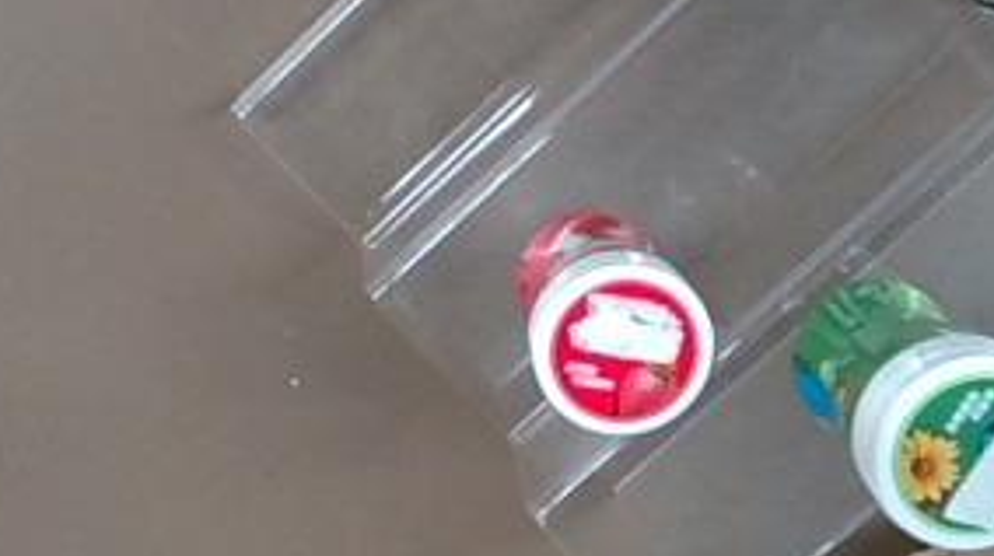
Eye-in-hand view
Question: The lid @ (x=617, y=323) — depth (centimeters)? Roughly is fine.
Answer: about 40 cm

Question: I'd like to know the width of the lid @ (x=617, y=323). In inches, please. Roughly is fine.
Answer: about 2 in

